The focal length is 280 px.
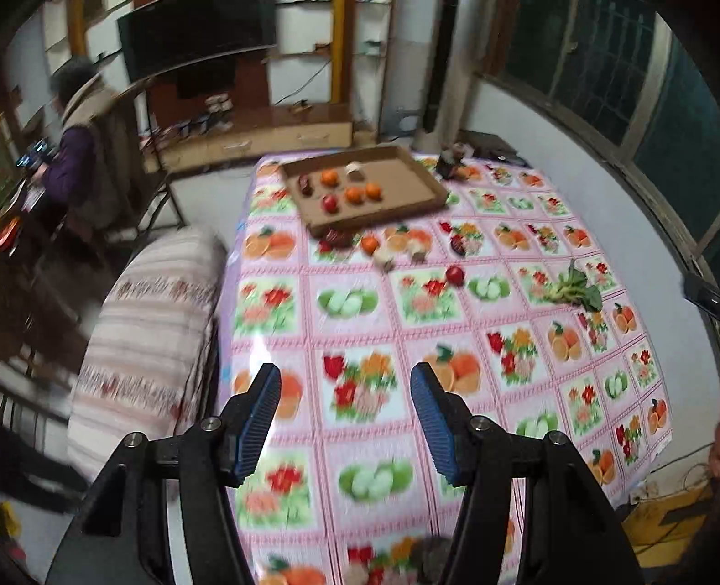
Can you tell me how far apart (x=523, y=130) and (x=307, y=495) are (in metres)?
2.098

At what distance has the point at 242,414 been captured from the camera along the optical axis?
8.0 cm

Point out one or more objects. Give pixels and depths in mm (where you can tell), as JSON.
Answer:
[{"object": "striped cushioned seat", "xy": [148, 334], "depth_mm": 508}, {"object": "dark red fruit", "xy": [457, 245], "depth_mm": 475}, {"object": "cardboard tray", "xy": [404, 172], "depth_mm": 612}, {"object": "leafy green vegetable", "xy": [574, 291], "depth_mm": 440}, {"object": "red apple", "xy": [329, 203], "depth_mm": 485}, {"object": "table", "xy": [587, 407]}]

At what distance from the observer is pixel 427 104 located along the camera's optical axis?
177.6 centimetres

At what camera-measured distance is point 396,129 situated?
7.584 feet

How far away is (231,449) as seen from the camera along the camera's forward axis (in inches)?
2.60

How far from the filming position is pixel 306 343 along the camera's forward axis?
0.358 m

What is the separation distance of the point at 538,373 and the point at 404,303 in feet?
0.801

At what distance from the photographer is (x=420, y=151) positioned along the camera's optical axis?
7.039 feet

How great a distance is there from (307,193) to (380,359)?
0.347 meters

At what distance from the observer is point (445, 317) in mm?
406

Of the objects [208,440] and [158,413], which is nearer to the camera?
[208,440]

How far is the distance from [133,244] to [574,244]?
164.2 cm

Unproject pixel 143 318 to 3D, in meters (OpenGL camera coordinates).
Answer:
(-0.521, -0.061, -0.528)

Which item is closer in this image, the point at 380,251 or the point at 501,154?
the point at 380,251

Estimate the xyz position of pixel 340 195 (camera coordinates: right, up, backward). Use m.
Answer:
(-0.037, 0.191, -0.534)

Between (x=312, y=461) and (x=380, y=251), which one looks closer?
(x=312, y=461)

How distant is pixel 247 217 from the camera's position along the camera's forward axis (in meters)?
0.490
